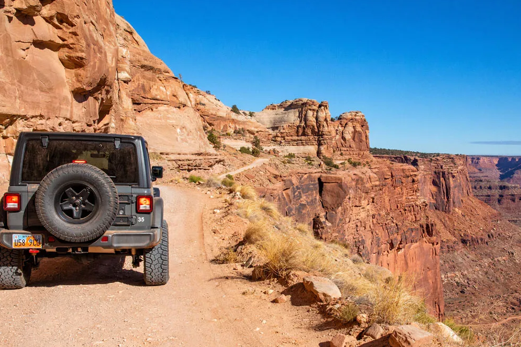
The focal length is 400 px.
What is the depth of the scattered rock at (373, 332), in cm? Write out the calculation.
Opposite edges: (360, 333), (384, 333)
Physical span ≈ 25.7 cm
Span in the image = 384 - 360 = 24 px
Distance from the camera = focal length * physical span / span in the image = 400 * 25.7 / 24 = 428.3 cm
